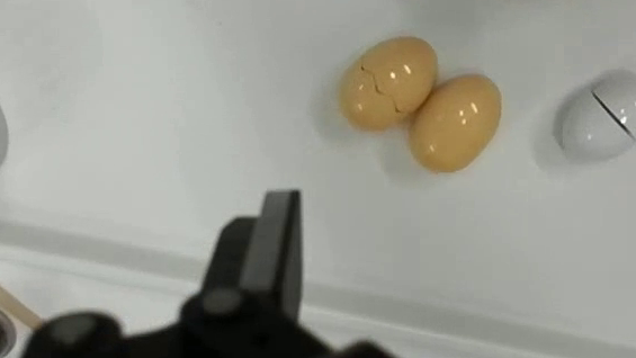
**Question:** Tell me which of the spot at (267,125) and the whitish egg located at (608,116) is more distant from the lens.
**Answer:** spot at (267,125)

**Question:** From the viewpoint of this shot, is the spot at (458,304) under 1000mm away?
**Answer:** yep

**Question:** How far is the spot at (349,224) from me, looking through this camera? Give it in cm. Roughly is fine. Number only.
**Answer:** 53

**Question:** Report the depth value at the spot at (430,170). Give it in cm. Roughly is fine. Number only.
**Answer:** 47

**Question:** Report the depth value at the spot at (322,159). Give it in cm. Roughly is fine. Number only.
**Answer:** 52

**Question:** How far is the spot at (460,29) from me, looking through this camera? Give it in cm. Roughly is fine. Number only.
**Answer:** 47

